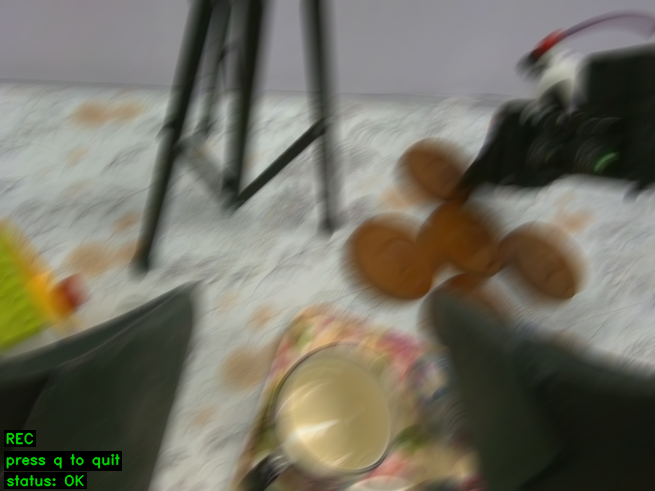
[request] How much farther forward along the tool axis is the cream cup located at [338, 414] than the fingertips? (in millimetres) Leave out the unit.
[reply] 33
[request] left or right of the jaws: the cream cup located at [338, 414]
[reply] right
